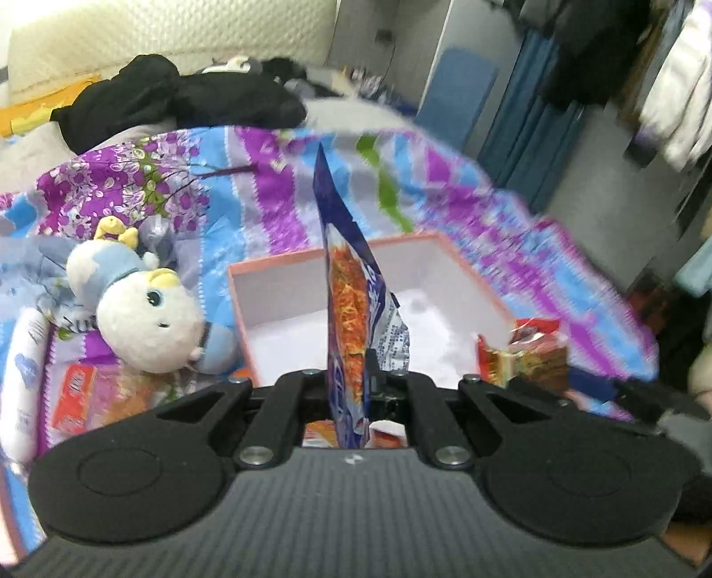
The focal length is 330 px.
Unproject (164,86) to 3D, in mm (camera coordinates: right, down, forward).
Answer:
(-481, -488, 635)

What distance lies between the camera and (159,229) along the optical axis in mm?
439

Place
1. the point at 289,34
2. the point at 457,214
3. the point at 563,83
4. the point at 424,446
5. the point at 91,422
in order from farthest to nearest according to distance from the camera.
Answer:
1. the point at 289,34
2. the point at 563,83
3. the point at 457,214
4. the point at 91,422
5. the point at 424,446

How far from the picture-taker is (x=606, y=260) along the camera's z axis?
177.1 cm

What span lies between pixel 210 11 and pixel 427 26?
1184 millimetres

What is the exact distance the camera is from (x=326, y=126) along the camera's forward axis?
832 millimetres

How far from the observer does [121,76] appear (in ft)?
2.052

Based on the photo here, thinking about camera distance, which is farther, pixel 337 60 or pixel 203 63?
pixel 337 60

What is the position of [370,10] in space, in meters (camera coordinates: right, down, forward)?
(0.094, -1.616, 1.517)

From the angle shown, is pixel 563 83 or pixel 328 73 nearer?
pixel 563 83

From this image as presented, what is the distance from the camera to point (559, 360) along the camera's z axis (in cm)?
21.2

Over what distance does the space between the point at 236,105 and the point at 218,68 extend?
2.227ft

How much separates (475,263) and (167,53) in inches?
67.41

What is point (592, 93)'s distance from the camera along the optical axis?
939 millimetres

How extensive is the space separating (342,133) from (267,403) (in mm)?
697

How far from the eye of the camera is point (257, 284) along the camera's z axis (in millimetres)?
396

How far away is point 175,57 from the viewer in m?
1.218

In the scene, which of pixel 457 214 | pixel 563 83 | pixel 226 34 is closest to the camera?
pixel 457 214

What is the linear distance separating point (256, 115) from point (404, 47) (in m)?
1.501

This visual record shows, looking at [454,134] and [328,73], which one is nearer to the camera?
[328,73]

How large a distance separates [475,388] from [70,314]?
527 millimetres

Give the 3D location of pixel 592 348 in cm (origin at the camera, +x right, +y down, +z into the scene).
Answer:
(48.1, 14.1, 53.4)

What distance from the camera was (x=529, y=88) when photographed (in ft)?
5.816
